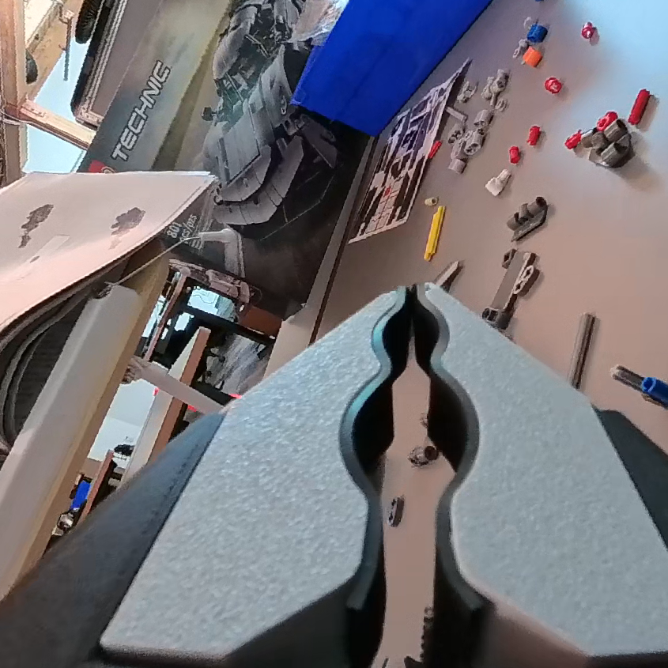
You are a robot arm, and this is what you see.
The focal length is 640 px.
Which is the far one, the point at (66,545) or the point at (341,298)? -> point at (341,298)
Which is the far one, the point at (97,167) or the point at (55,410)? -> point at (97,167)
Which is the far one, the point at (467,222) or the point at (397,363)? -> point at (467,222)
